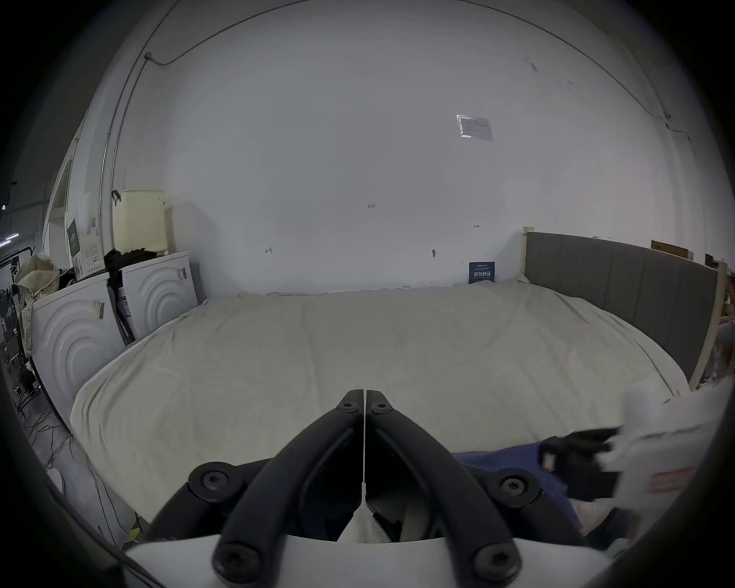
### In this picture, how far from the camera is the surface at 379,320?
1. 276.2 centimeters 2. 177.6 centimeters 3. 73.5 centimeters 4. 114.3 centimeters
3.

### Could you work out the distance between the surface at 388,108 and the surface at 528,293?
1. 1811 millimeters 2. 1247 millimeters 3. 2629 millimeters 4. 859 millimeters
2.

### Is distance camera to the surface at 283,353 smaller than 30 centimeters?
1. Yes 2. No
2.

